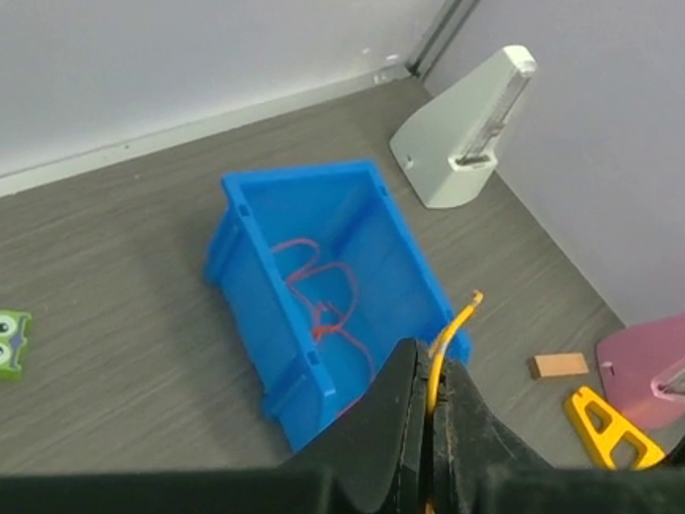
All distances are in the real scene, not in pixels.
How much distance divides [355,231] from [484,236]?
22.5 cm

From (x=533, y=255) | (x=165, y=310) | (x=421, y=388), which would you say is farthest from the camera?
(x=533, y=255)

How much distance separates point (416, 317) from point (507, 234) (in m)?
0.287

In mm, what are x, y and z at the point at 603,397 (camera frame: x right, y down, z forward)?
(309, 167, 769)

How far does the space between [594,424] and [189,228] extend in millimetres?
482

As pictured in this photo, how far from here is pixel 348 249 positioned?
2.284ft

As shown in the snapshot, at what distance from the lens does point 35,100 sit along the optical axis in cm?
59.5

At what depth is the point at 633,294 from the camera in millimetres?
850

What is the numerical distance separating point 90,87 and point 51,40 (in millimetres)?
72

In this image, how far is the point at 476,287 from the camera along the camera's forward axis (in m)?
0.783

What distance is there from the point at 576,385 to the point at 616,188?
26.7 centimetres

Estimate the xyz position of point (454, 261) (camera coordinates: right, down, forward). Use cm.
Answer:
(13.4, 0.6, 79.3)

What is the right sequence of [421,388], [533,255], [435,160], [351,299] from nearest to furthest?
[421,388] < [351,299] < [435,160] < [533,255]

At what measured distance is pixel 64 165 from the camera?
2.166 ft

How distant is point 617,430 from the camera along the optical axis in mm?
728

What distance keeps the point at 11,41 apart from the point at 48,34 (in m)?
0.027

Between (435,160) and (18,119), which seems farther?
(435,160)

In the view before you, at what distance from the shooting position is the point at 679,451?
0.490 meters

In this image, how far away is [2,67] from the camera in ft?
1.788

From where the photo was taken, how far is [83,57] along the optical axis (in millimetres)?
586

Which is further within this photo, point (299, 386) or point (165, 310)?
point (165, 310)

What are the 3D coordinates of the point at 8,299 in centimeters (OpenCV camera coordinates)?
(-25.6, 3.4, 57.4)

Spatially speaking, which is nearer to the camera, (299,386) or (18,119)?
(299,386)
